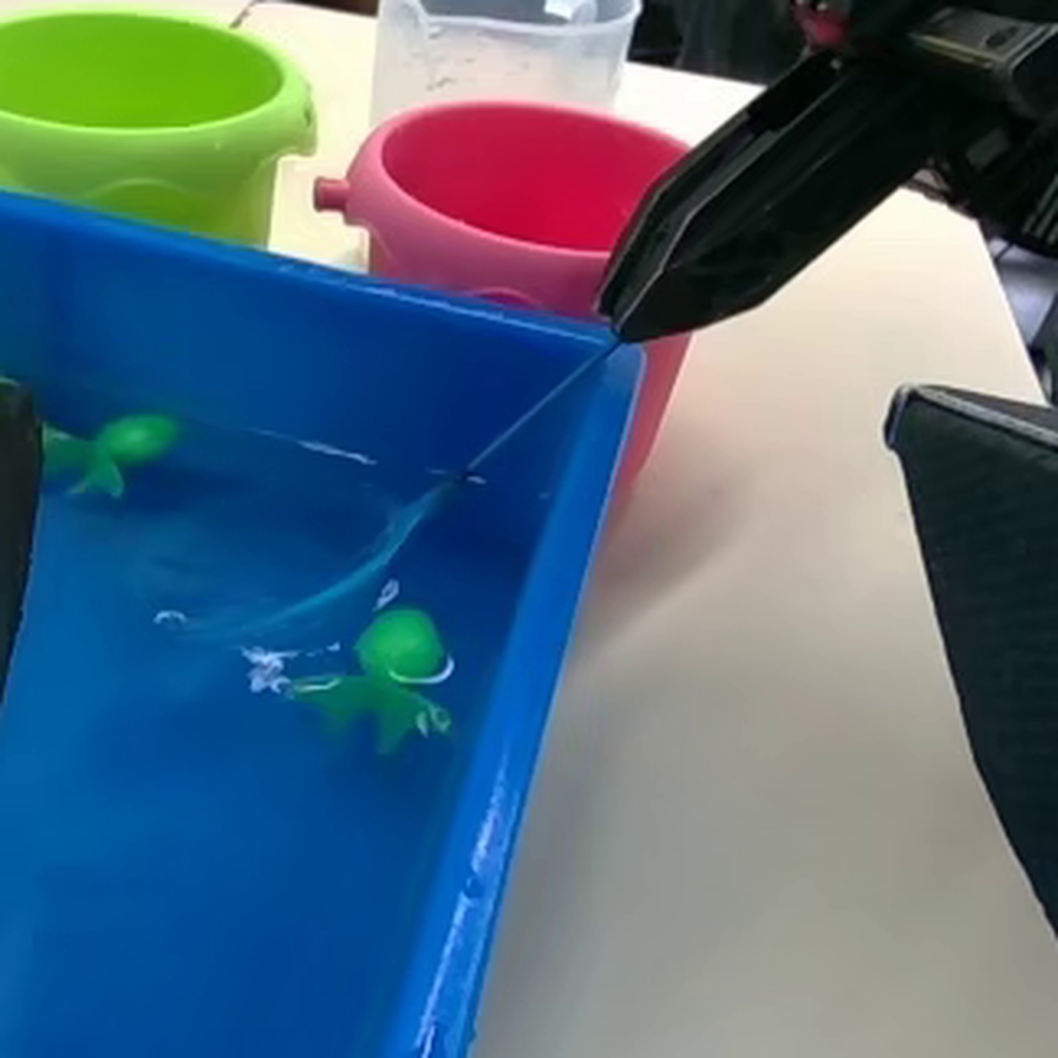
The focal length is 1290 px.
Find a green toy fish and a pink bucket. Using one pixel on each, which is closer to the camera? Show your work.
Green toy fish: at (403, 654), depth ≈ 28.2 cm
Pink bucket: at (504, 200), depth ≈ 39.5 cm
Depths: 28.2 < 39.5
Answer: green toy fish
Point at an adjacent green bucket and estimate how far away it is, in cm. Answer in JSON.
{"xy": [177, 148], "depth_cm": 33.8}
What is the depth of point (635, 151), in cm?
38.2
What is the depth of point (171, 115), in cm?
41.7
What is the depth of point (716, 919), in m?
0.258
